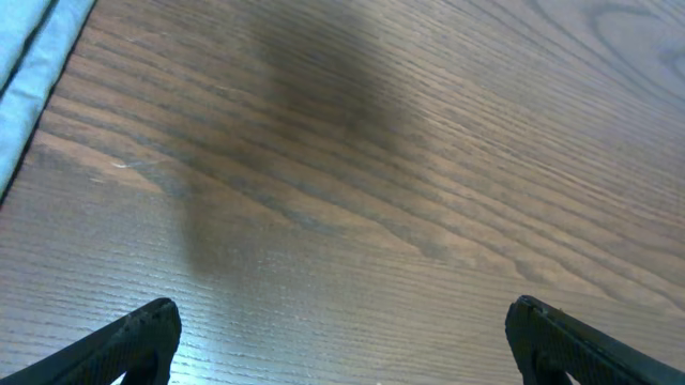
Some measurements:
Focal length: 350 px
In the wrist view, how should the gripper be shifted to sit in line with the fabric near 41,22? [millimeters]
Go 151 millimeters to the left and 73 millimeters up.
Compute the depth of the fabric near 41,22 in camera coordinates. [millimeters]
Close to 171 millimeters.
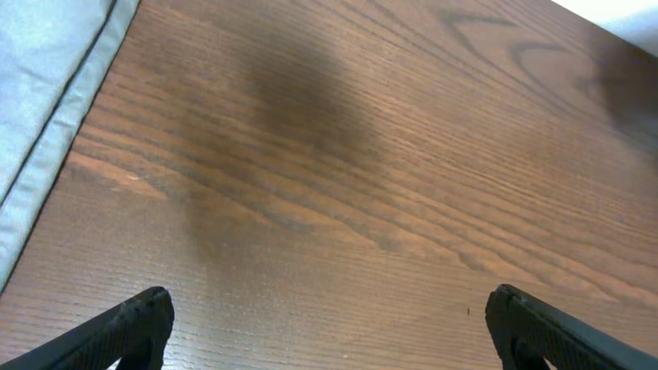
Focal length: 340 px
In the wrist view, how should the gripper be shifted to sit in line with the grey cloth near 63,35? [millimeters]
Go 172 millimeters to the left and 66 millimeters up.
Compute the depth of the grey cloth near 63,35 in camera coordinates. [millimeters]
Close to 212 millimeters.
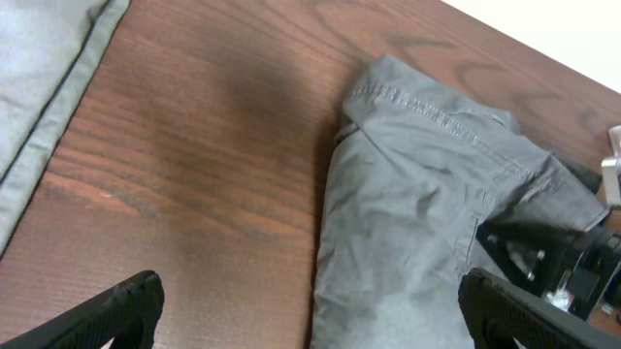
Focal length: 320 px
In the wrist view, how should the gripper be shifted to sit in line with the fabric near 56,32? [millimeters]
Go 182 millimeters to the left and 66 millimeters up.
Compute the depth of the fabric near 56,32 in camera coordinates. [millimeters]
Close to 221 millimeters.
